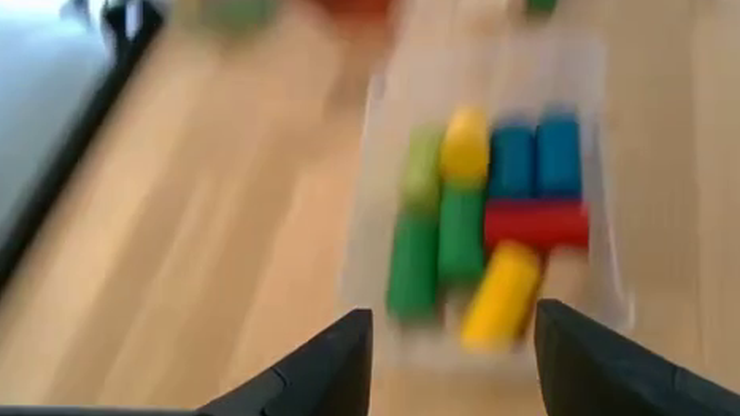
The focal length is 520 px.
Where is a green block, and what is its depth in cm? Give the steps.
Position in the image: (459, 238)
Endpoints: (461, 188), (461, 285)
Apparent size = 285 - 188 = 97 px
True size ≈ 6.2 cm
Depth = focal length · true size / apparent size = 520 · 6.2 / 97 = 33.2 cm
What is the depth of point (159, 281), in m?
0.398
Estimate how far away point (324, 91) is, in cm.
45.5
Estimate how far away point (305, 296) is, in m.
0.358
